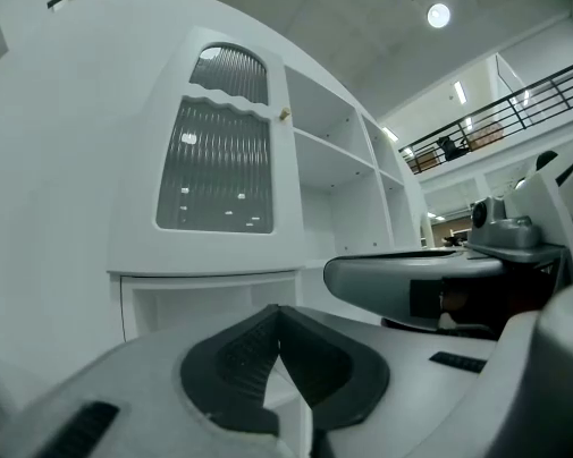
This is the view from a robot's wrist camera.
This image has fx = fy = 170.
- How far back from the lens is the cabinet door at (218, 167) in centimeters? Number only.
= 25.5
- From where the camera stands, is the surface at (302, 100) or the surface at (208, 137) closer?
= surface at (208, 137)
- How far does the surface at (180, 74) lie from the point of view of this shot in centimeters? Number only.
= 22.6
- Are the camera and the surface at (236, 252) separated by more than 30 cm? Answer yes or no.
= no
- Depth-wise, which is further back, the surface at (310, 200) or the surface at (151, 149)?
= surface at (310, 200)
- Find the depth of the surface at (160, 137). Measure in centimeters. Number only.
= 20.0
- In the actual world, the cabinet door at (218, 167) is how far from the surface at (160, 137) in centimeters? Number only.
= 10.2
